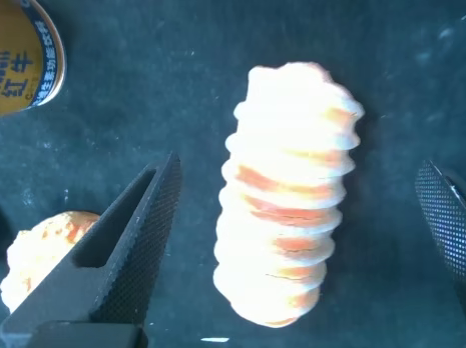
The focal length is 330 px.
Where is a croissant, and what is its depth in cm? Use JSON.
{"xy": [298, 114], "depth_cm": 13.9}
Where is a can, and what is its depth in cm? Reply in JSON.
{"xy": [10, 53], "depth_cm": 14.7}
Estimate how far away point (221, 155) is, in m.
0.18
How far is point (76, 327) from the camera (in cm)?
6.3
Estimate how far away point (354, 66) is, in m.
0.16
